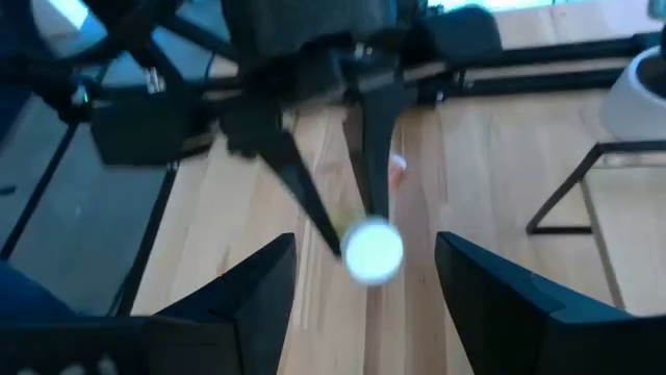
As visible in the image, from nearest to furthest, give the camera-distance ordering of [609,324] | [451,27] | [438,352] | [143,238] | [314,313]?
1. [609,324]
2. [451,27]
3. [438,352]
4. [314,313]
5. [143,238]

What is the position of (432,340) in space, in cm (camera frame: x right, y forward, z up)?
(10.2, 36.3, -16.3)

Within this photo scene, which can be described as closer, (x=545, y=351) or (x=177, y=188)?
(x=545, y=351)

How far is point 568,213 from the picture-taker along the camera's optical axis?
1.295ft

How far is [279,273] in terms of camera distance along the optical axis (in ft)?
0.268

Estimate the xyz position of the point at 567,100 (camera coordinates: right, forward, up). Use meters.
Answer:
(0.317, 0.463, 0.123)

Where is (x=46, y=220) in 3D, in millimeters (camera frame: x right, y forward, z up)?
(-1558, 1776, -167)

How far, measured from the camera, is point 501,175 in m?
0.434

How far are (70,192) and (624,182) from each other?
231.5 centimetres

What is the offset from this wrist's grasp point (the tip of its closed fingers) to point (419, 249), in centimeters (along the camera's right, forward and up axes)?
(8.9, 30.2, -5.5)

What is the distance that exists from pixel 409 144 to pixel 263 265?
0.426m

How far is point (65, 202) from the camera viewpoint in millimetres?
1804

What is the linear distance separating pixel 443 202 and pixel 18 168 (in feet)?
8.634

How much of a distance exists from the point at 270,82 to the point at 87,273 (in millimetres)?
1890

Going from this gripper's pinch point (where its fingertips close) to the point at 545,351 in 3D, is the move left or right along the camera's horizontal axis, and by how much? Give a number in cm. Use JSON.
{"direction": "right", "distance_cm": 2.6}

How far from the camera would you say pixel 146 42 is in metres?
0.442

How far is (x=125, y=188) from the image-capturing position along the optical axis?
1754 millimetres

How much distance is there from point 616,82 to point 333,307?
44.1 centimetres

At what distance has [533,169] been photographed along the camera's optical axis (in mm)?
428

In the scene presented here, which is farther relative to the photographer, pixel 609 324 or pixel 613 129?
pixel 613 129

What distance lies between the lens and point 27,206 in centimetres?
186.8

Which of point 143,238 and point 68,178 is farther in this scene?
point 68,178

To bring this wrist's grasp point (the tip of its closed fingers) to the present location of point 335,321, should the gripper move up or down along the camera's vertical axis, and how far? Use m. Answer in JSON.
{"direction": "down", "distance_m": 0.135}

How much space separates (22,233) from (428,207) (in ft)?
7.396

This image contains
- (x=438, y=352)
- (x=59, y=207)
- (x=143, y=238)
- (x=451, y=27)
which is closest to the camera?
(x=451, y=27)

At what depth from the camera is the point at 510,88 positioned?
48.0cm

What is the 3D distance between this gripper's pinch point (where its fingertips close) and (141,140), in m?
0.099
